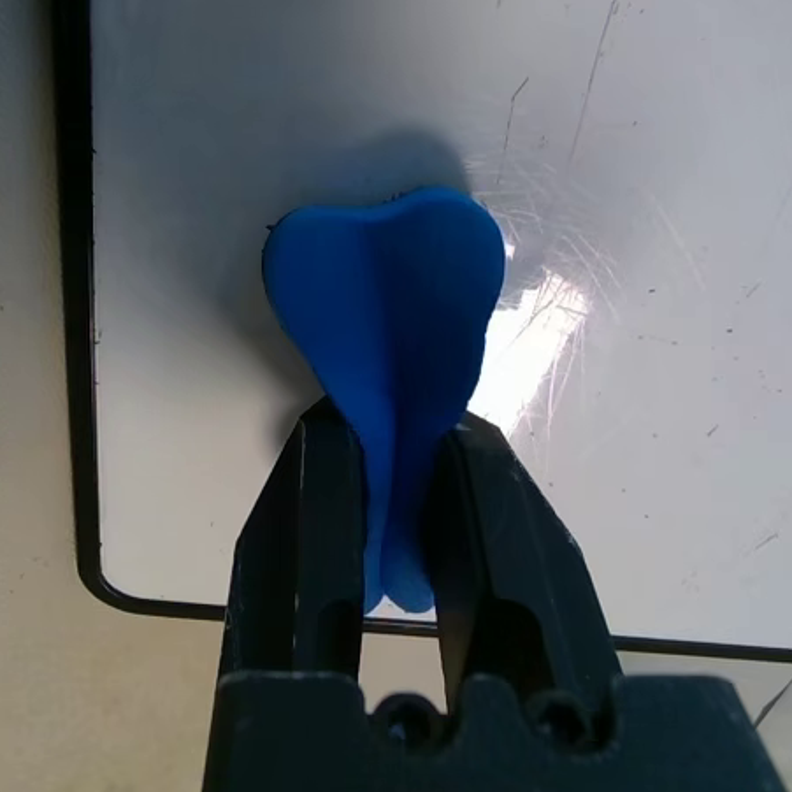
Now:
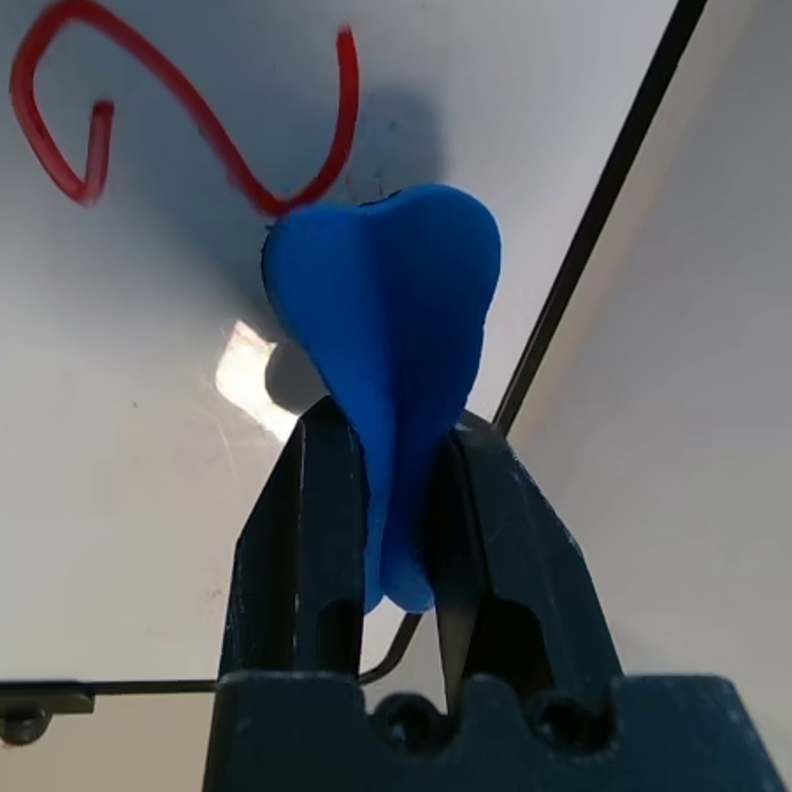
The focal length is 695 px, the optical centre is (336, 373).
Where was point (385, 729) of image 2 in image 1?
on the gripper
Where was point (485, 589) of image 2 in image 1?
on the gripper
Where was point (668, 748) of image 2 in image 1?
on the gripper
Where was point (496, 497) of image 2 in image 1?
on the gripper
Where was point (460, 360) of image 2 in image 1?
on the gripper
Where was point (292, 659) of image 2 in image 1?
on the gripper
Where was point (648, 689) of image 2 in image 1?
on the gripper
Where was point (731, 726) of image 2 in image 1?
on the gripper
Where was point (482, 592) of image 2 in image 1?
on the gripper
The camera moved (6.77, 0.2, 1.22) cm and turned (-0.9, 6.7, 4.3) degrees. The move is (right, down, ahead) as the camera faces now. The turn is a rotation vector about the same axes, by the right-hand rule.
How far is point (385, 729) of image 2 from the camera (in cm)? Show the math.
Match in image 1: it moves with the camera, so can't triangulate
Depth by eye ~ 6.2 cm
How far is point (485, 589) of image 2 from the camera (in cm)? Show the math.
Match in image 1: it moves with the camera, so can't triangulate
Depth by eye ~ 8.0 cm
